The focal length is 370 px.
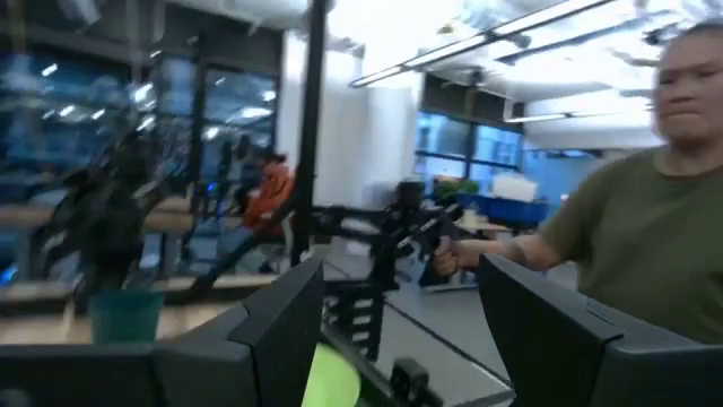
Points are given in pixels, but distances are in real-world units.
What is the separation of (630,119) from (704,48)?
479.5cm

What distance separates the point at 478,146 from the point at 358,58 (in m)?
2.023

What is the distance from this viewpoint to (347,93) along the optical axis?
420.9cm

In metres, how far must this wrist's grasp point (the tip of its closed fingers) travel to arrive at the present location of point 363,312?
0.882

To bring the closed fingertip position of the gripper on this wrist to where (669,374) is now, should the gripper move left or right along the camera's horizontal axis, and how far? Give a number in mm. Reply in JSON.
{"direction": "right", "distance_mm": 28}

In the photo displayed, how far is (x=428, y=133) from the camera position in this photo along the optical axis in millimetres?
4803

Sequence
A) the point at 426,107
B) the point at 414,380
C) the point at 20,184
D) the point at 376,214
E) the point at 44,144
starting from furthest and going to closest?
the point at 426,107, the point at 44,144, the point at 20,184, the point at 376,214, the point at 414,380

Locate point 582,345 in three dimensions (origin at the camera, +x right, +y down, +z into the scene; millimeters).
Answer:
(37, 23, 61)

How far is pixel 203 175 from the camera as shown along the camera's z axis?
9.516 feet

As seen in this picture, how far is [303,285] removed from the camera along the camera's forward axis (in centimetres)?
8.4

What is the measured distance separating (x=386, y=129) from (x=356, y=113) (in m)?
0.409

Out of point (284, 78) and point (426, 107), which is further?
point (426, 107)

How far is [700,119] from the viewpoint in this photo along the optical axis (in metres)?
0.556

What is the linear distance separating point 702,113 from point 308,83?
0.717 metres

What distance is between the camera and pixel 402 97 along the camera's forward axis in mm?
4407

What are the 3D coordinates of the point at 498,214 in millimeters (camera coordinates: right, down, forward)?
(1310, 69, 3581)

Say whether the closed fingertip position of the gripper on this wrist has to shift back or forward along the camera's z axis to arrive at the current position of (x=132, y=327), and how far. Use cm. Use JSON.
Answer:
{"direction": "forward", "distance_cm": 33.3}

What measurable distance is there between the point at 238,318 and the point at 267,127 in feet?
14.140

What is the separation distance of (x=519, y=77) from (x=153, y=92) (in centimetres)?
425.0

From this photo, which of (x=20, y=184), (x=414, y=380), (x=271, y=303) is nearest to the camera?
(x=271, y=303)

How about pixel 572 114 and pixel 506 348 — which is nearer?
pixel 506 348

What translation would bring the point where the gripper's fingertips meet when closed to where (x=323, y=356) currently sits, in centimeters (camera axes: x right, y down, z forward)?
(-7.2, 20.5, 43.8)

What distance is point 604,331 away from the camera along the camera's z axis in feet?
0.200

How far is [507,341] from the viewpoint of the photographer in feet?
0.285

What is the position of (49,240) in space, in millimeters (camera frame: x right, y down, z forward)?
(-469, 49, 537)

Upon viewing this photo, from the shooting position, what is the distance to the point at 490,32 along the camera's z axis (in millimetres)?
2901
